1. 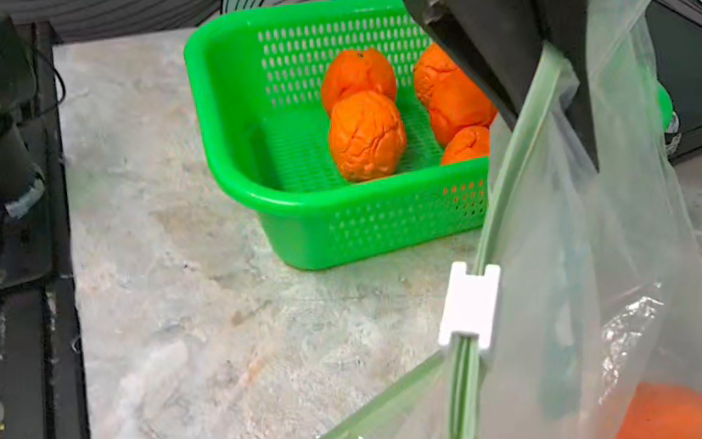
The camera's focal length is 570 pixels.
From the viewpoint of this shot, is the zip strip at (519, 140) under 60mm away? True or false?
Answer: False
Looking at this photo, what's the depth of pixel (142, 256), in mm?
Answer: 453mm
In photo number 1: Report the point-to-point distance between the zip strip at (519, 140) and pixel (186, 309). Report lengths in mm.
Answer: 332mm
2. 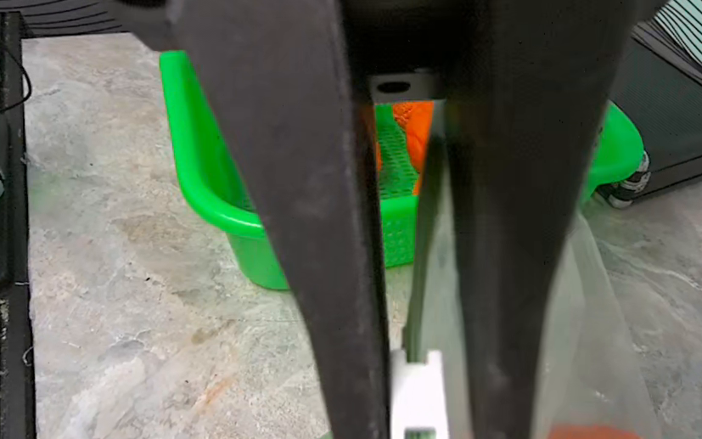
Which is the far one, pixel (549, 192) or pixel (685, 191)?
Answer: Pixel (685, 191)
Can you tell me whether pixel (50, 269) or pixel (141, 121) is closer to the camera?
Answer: Pixel (50, 269)
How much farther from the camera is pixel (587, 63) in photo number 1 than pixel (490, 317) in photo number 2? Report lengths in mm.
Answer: 76mm
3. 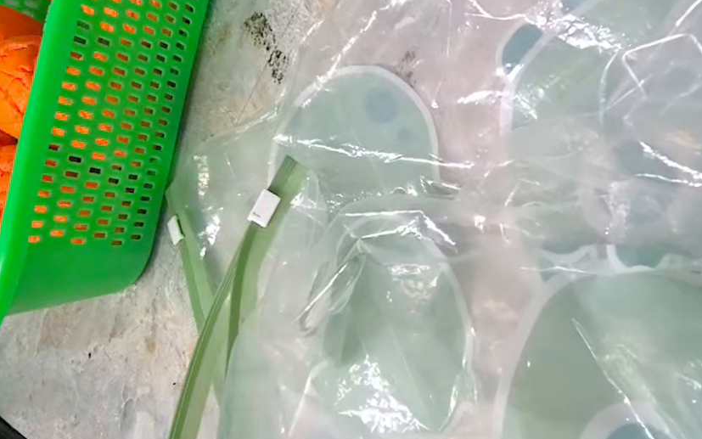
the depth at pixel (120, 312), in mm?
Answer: 388mm
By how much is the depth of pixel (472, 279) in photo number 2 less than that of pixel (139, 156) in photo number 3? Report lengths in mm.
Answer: 259mm
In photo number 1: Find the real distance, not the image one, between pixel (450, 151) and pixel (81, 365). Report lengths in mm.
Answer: 309mm
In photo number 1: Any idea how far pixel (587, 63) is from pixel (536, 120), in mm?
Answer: 40mm
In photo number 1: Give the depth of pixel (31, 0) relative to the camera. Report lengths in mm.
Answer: 666mm
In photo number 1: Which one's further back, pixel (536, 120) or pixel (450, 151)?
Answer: Pixel (450, 151)
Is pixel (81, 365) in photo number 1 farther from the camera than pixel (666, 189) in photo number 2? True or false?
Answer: False
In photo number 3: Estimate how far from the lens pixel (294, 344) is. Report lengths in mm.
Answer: 277mm
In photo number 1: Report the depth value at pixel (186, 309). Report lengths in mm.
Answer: 420mm
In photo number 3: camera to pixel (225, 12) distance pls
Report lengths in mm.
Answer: 361mm
